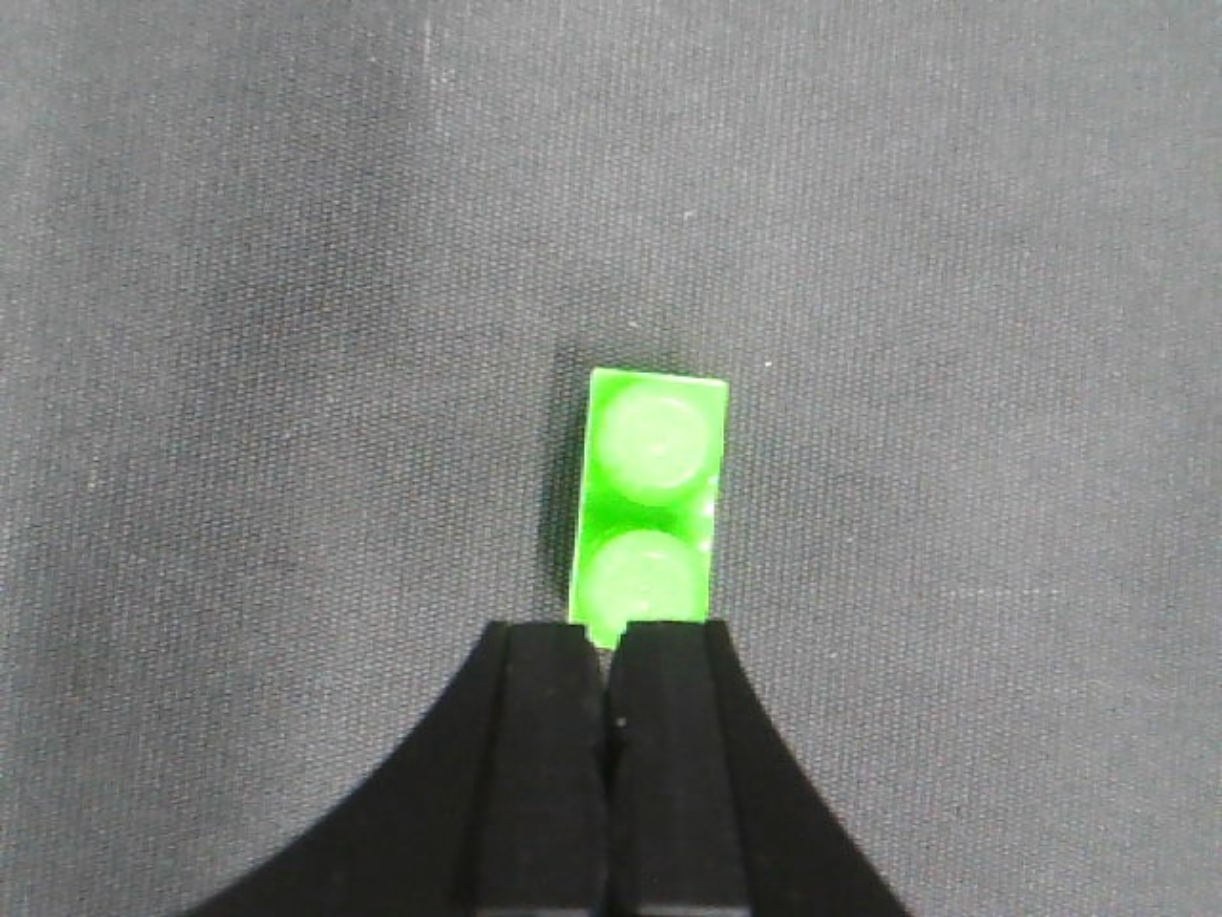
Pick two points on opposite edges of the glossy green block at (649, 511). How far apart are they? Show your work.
Physical span ≈ 3.0 cm
Edges: (579, 505), (713, 517)
Span in pixels = √((713 - 579)² + (517 - 505)²) = 135 px
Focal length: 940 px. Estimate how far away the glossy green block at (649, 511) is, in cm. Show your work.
Distance from the camera = focal length · physical span / span in pixels = 940 · 3.0 / 135 = 20.9 cm
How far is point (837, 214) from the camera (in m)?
0.246
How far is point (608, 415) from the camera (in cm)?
20.3
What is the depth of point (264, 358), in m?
0.241
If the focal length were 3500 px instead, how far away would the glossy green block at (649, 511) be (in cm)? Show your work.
Distance from the camera = focal length · physical span / span in pixels = 3500 · 3.0 / 135 = 77.8 cm
